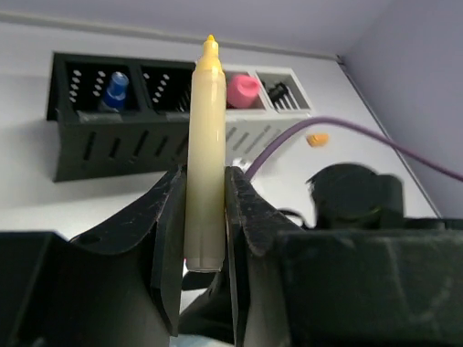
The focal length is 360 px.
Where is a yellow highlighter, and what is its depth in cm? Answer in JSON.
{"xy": [205, 236], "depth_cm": 11.7}
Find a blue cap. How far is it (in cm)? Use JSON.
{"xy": [113, 98], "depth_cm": 41.3}
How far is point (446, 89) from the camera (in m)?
0.792
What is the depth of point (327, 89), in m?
0.874
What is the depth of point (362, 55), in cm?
98.1
